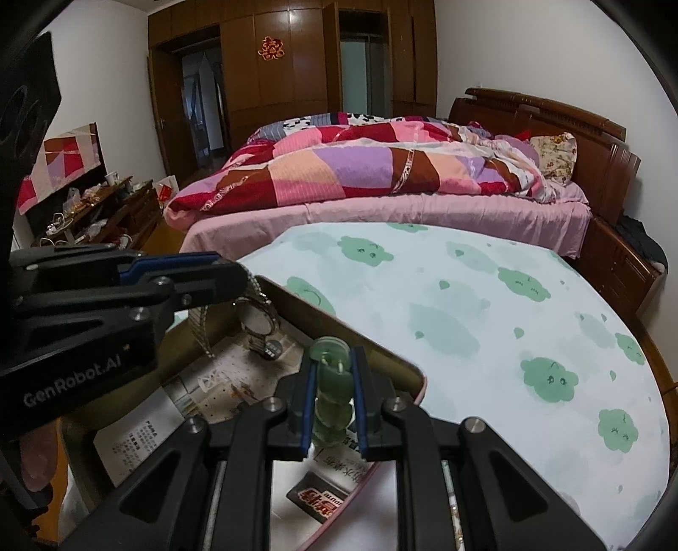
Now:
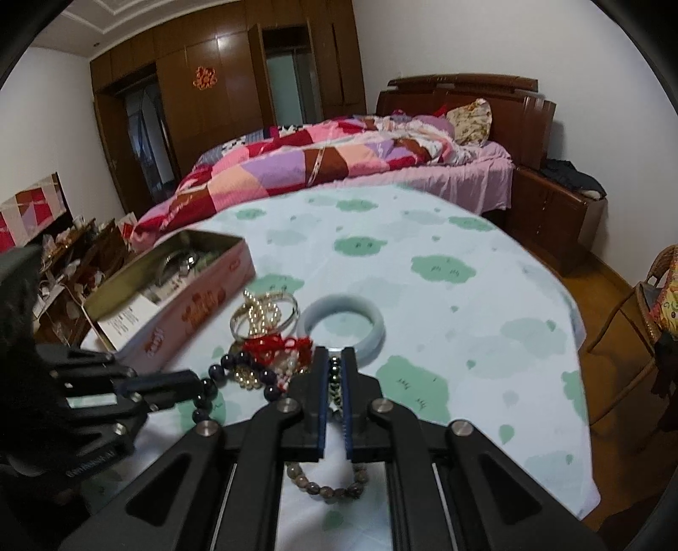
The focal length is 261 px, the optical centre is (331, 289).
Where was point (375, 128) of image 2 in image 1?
[460, 139]
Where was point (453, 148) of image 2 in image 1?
[542, 184]
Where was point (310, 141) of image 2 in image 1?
[394, 138]
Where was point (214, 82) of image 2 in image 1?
[281, 55]
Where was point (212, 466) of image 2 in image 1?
on the gripper
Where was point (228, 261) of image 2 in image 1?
hidden
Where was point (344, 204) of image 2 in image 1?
[508, 275]
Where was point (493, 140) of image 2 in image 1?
[574, 181]
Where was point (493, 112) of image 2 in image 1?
[578, 151]
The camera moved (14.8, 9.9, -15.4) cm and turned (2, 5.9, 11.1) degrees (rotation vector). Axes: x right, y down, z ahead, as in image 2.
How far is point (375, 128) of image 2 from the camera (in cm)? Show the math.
Match in image 1: (460, 139)
Lens distortion: too large to triangulate
Depth ~ 138.4 cm
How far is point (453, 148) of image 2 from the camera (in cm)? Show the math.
Match in image 1: (542, 184)
Lens distortion: too large to triangulate
Depth ~ 109.3 cm
